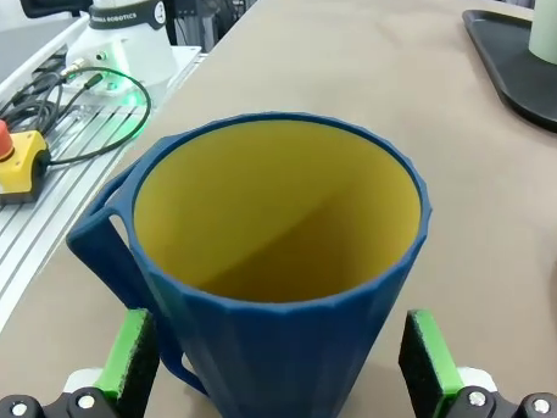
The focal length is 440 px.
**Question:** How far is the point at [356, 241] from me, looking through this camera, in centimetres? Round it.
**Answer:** about 15 cm

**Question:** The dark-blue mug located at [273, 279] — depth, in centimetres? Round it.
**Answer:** about 18 cm

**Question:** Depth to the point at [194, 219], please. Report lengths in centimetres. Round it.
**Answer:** about 14 cm

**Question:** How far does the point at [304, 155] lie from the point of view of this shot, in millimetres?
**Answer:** about 144 mm

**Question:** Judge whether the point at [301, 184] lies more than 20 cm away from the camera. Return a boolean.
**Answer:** false

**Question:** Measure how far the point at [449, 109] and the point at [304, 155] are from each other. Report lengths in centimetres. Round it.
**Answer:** about 29 cm

